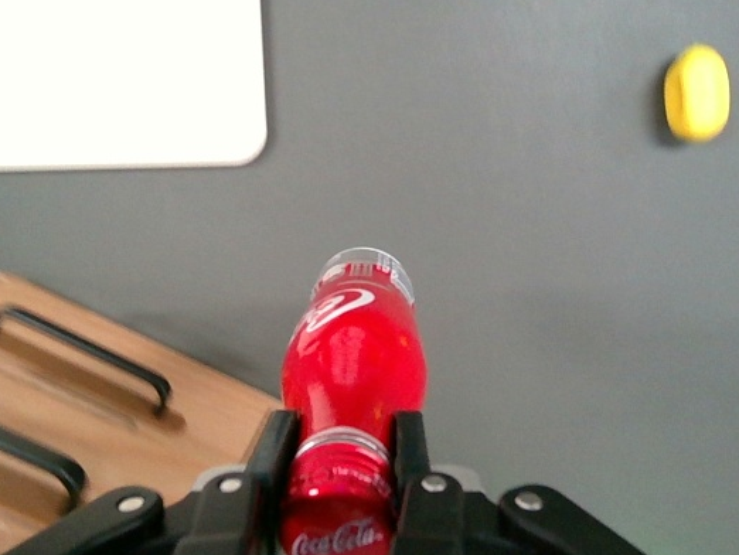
Out of point [729, 78] and point [323, 373], closest to the camera is point [323, 373].
Measured in 3D, the distance from point [501, 115] to point [300, 424] is 46.9 cm.
The distance between the lens and point [530, 200] is 56.2 cm.
Measured in 3D, the distance from point [729, 78] to point [14, 220] is 75.0 cm.
